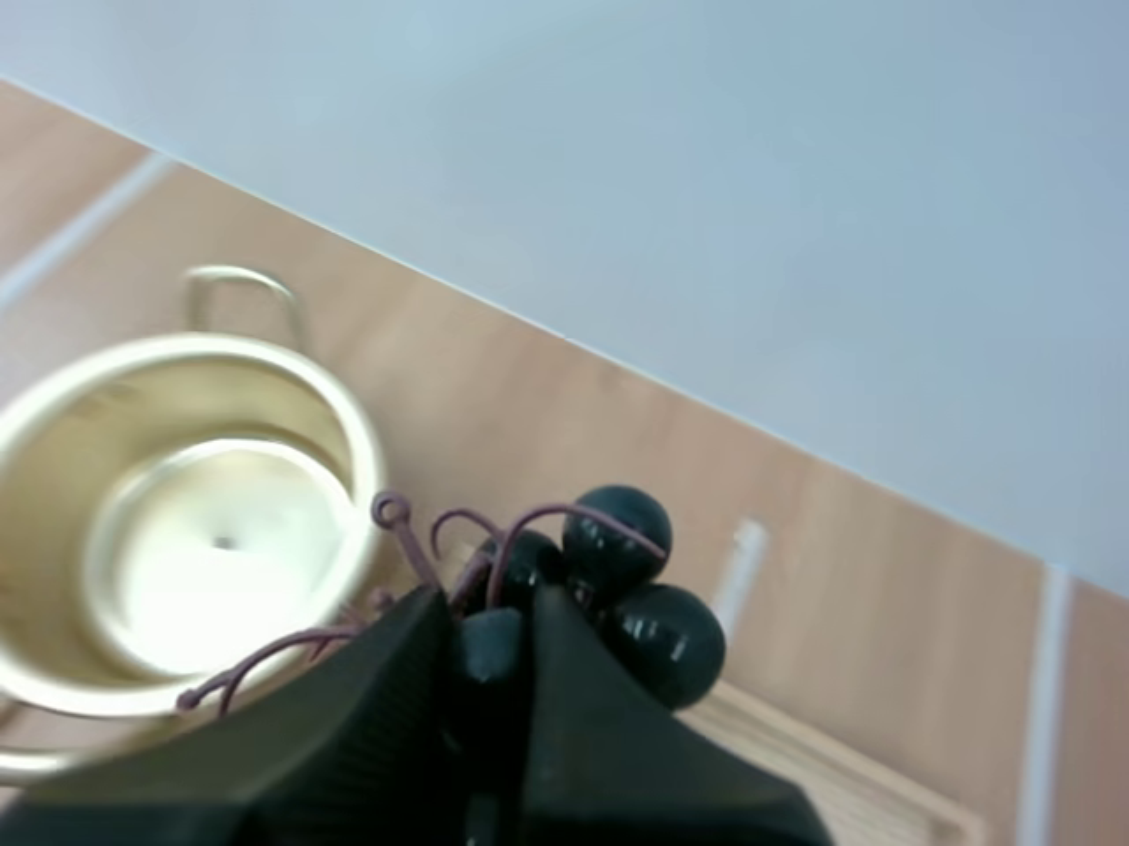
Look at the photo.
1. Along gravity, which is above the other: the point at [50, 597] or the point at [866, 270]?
The one that's higher is the point at [866, 270].
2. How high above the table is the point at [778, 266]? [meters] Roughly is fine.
Relative to the table, the height of the point at [778, 266] is 0.15 m.
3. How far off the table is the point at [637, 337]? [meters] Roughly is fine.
The point at [637, 337] is 0.05 m above the table.
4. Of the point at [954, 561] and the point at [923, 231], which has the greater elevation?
The one that's higher is the point at [923, 231].
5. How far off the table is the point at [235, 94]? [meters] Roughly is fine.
The point at [235, 94] is 0.09 m above the table.
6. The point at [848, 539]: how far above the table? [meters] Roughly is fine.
Measured up from the table, the point at [848, 539] is at 0.00 m.
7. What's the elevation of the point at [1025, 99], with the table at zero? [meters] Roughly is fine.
The point at [1025, 99] is 0.25 m above the table.
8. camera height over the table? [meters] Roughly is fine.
The lens's height over the table is 0.36 m.
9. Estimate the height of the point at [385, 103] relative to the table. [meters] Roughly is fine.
Measured up from the table, the point at [385, 103] is at 0.13 m.
